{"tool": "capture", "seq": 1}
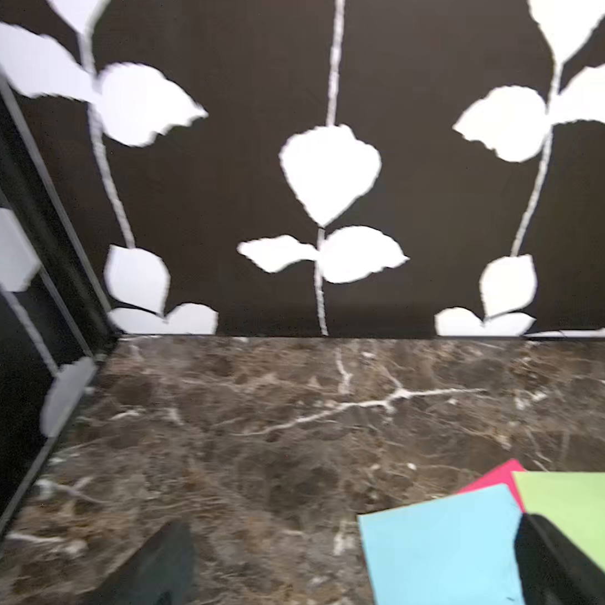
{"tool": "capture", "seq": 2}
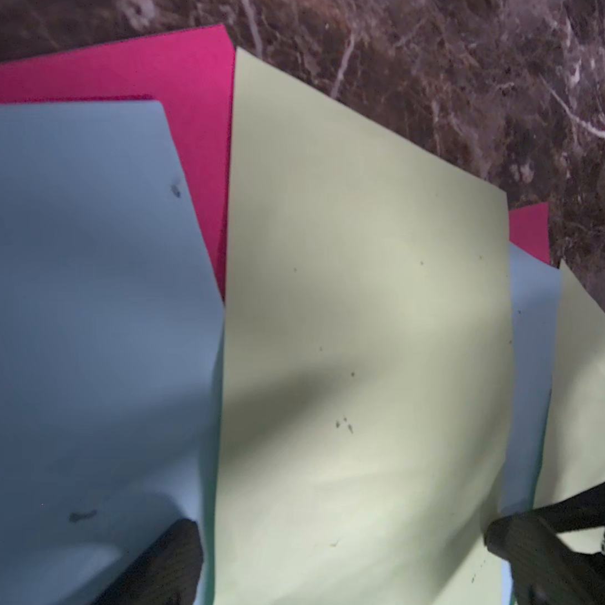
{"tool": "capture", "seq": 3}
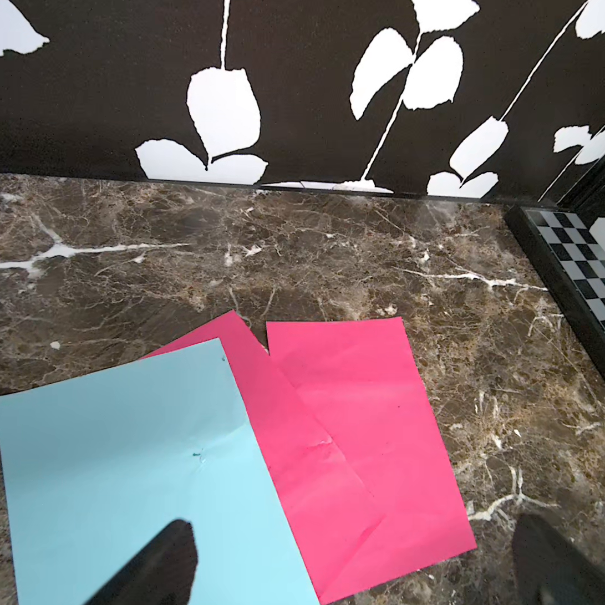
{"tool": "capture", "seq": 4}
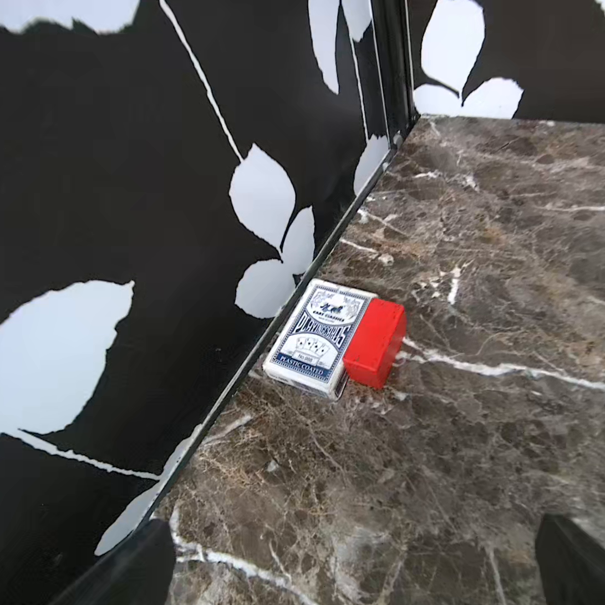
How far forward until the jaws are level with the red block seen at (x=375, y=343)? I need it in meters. 0.179 m.
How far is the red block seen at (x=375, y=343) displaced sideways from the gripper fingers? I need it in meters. 0.019 m right.
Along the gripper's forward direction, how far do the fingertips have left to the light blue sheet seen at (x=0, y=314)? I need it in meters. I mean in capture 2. 0.006 m.
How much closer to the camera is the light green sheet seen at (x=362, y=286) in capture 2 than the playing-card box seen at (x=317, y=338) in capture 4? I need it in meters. 0.174 m.
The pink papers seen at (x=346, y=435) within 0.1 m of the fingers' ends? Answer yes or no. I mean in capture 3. No.
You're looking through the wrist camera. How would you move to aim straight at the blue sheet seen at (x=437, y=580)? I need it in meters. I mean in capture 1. 0.071 m right, then 0.225 m down.
